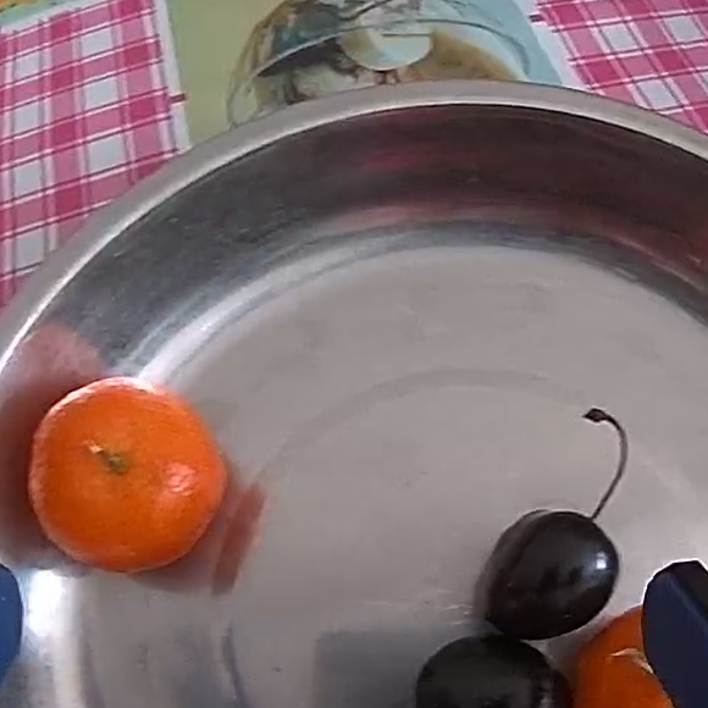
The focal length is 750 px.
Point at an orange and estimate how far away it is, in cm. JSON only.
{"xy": [125, 473], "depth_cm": 13.7}
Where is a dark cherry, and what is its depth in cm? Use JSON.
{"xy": [491, 703], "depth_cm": 12.1}
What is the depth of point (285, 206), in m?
0.177
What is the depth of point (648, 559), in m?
0.151
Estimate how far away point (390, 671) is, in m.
0.148
